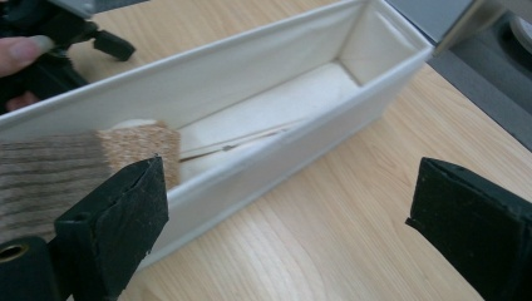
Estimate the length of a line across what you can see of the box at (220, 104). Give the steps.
Physical size ≈ 14.7 cm
Endpoints: (200, 47), (254, 198)
Apparent size = √((254 - 200)² + (198 - 47)²) = 160 px
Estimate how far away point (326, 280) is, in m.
0.245
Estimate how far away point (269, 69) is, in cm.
29.8
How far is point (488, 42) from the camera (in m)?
1.420
